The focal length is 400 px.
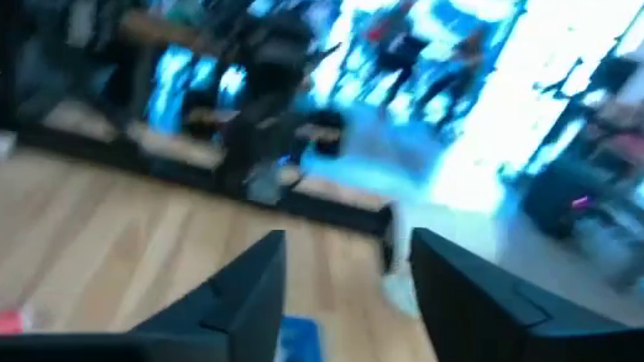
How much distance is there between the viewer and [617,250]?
3.068 m

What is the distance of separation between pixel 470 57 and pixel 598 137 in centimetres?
127.2

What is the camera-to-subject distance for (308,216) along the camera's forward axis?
71.1 cm

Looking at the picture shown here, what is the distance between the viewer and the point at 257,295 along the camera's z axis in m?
0.074

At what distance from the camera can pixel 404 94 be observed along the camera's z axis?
387.8 centimetres

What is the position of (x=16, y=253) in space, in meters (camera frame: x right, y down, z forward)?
(-0.350, 0.084, 0.452)

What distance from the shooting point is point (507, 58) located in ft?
12.159

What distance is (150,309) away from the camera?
1.485 feet

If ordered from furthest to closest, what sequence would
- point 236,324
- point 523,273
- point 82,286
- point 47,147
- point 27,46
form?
point 523,273, point 47,147, point 27,46, point 82,286, point 236,324

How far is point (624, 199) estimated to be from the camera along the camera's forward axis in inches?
113.06

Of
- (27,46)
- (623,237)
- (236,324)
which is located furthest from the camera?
(623,237)

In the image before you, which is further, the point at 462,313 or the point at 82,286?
the point at 82,286

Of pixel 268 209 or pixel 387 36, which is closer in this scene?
pixel 268 209

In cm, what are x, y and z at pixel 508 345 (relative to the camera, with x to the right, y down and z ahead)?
(2.9, 2.6, 6.3)

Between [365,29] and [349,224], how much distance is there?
3.302m

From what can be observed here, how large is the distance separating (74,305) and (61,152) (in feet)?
1.012

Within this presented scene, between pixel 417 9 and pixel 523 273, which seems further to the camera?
pixel 417 9

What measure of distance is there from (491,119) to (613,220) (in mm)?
1355

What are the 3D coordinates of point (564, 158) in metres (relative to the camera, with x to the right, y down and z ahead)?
(1.996, -0.184, 3.311)

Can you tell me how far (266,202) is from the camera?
0.692 meters

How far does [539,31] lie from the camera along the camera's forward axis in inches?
141.81

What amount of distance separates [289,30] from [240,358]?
0.458 m

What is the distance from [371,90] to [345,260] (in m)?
3.388
